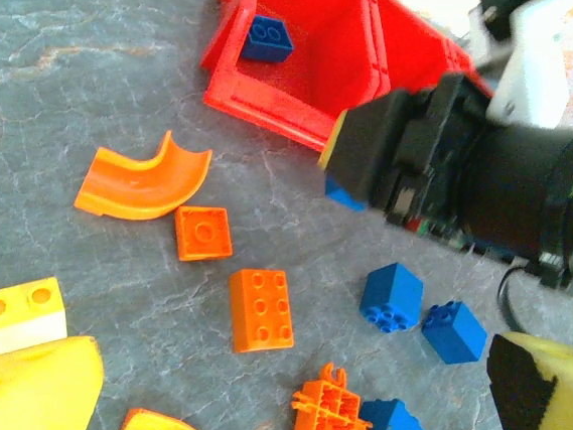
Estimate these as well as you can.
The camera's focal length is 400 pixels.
- What would the coordinates of the orange arch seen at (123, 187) be in the camera's reference frame (x right, y down, z forward), in cm?
= (-9.4, -1.2, 22.7)
